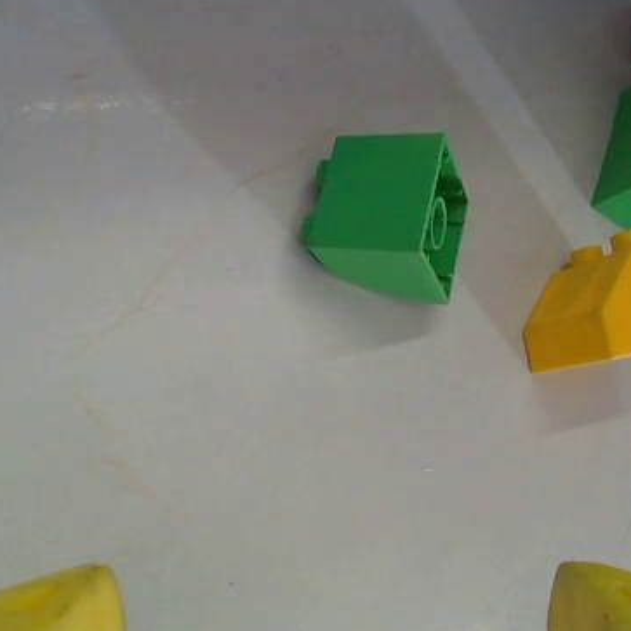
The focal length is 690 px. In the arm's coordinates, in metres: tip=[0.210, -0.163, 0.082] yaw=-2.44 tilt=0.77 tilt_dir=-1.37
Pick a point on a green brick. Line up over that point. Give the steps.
Green brick: at (385, 214)
Going straight down, the gripper lands at: (209, 557)
Offset right in the image ≈ 0.034 m
Offset up in the image ≈ 0.077 m
Image right, in the arm's axes = (cos(yaw), sin(yaw)) = (cos(-2.44), sin(-2.44)) = (-0.764, -0.645)
Image up, in the arm's axes = (-sin(yaw), cos(yaw)) = (0.645, -0.764)
Move = offset right × image right + offset up × image up = 0.034 × (-0.764, -0.645) + 0.077 × (0.645, -0.764) = (0.024, -0.081) m
New position = tip + move = (0.210, -0.163) + (0.024, -0.081) = (0.234, -0.244) m
Distance to move = √(0.024² + (-0.081)²) = 0.084 m
Lined up already (within 0.02 m)? 0.084 ≥ 0.02, so no
